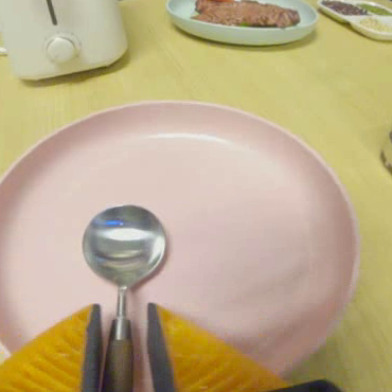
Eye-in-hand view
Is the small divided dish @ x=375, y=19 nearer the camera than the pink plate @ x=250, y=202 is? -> no
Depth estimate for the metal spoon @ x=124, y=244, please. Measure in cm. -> 18.3
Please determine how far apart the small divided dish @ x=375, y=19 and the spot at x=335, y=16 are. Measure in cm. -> 6.8
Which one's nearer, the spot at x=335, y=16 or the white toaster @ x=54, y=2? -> white toaster @ x=54, y=2
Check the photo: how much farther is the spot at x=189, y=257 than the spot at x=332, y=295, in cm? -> 3.5
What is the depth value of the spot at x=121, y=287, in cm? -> 16.8
